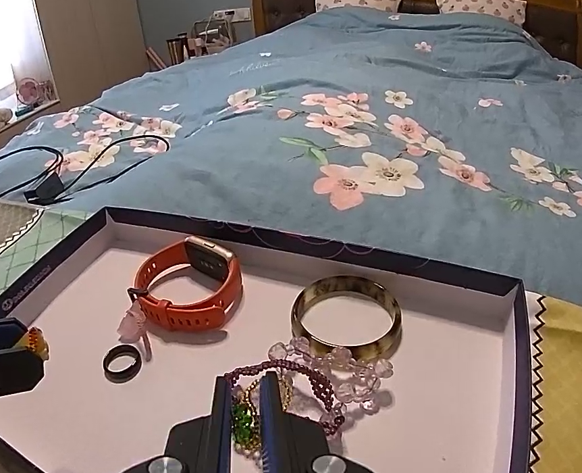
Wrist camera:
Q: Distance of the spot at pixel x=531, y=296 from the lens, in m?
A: about 0.226 m
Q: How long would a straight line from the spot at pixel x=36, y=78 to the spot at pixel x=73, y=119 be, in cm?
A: about 162.6 cm
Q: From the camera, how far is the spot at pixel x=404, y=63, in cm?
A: about 114.8 cm
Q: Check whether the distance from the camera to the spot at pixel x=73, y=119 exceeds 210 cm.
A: no
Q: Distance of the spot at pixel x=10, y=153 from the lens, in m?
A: about 0.822 m
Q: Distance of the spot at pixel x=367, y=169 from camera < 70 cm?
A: yes
